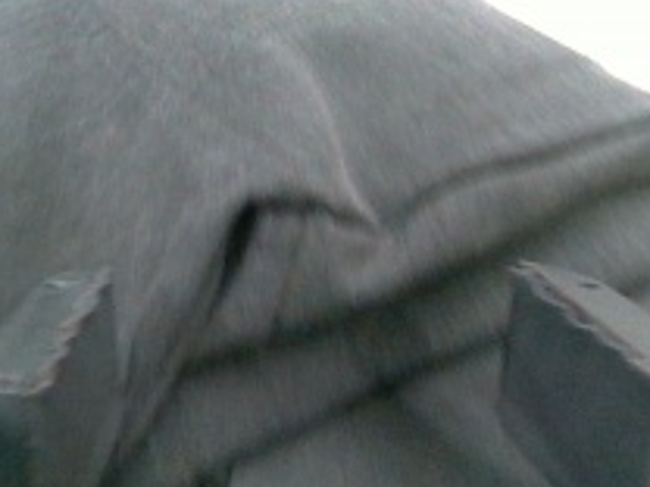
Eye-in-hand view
### What's the camera depth reading for pixel (445, 170) (cm)? Roughly is fine. Reply in plain English.
I'd say 12cm.

### How far is the fabric at (326, 319) from where the picture was taken (cm)? Roughly is fine. Reply in plain English.
It's about 11cm away.

### Where along the depth axis is pixel (82, 260), counting from the camera (cm)? Roughly is fine. Reply in plain English.
Estimated at 12cm.

### I want to know how far pixel (342, 238) is from the camera. Give it in cm. Roughly is fine. Reply in plain English.
That's 12cm.

